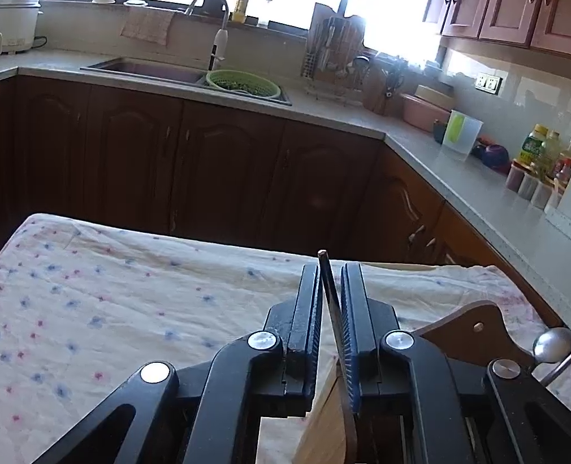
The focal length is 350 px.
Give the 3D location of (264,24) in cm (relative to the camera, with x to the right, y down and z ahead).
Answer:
(-12.5, -98.1, 146.0)

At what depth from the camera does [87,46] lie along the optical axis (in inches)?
52.71

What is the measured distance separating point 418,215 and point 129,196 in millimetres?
998

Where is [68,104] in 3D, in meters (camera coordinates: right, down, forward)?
(-0.784, -0.412, 0.999)

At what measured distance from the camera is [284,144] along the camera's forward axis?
116.8 cm

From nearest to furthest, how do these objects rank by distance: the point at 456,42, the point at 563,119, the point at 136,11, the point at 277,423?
the point at 277,423, the point at 563,119, the point at 136,11, the point at 456,42

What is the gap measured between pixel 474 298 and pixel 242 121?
903mm

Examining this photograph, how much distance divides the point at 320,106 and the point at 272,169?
0.335 m

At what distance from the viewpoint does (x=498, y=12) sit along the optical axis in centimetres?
90.0

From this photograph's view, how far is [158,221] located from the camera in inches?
50.25

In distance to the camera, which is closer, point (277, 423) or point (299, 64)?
point (277, 423)

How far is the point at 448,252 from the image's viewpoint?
0.766 meters

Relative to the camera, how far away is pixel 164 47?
4.576 ft

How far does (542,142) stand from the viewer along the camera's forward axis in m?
0.943

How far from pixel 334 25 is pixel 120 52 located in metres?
1.017

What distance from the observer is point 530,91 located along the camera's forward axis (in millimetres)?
1067

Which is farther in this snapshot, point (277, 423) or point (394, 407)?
point (277, 423)

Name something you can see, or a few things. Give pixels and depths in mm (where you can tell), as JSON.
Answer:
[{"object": "flowered cloth", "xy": [89, 312], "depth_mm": 314}, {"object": "spoon", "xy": [554, 345], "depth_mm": 180}, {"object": "wooden holder box", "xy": [327, 454], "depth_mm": 157}, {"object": "thin metal utensil handle", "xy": [338, 341]}, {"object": "brown wooden board", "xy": [474, 329], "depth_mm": 170}]
